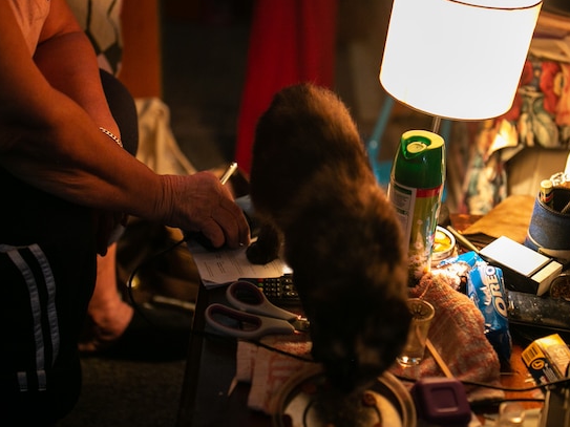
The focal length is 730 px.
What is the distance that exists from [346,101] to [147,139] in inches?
40.0

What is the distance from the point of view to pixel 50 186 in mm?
1115

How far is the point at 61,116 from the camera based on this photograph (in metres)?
1.07

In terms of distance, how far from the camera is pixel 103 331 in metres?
1.79

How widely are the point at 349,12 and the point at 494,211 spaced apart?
7.35 ft

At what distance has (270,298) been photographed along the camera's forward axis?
46.5 inches

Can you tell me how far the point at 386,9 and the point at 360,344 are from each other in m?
2.06

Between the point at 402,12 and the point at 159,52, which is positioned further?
the point at 159,52

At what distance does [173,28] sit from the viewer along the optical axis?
3.65 metres

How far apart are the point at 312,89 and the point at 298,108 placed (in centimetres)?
7

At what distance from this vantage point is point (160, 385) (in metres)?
1.76

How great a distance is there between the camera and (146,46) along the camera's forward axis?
233cm

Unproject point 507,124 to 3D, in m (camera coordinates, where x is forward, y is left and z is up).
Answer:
(1.80, -0.55, 0.22)

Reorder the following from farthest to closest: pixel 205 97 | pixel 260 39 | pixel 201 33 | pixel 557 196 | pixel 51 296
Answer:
1. pixel 201 33
2. pixel 205 97
3. pixel 260 39
4. pixel 557 196
5. pixel 51 296

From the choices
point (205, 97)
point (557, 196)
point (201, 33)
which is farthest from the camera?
point (201, 33)

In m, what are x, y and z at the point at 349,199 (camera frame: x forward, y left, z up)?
(1.00, -0.09, 0.02)

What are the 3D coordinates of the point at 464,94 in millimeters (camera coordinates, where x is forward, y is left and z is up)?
(1258, -310, 205)

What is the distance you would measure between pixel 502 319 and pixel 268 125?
20.3 inches

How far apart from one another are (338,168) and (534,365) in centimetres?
41

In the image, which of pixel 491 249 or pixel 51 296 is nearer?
pixel 51 296

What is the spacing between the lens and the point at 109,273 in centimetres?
174

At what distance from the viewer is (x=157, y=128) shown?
229 centimetres
